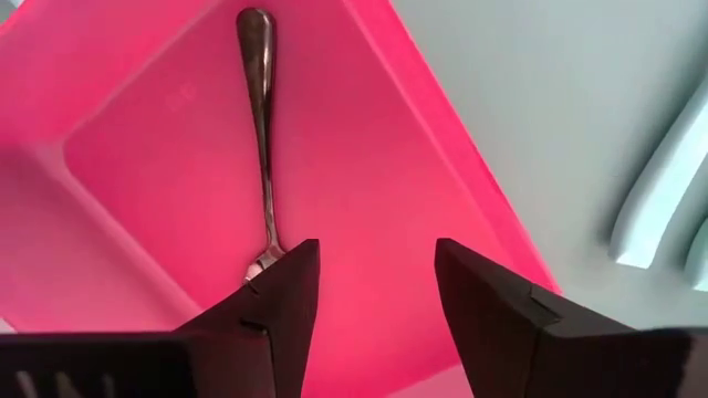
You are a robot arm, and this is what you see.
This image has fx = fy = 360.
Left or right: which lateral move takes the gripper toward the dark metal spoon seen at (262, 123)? left
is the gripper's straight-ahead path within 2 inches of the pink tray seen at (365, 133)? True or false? True
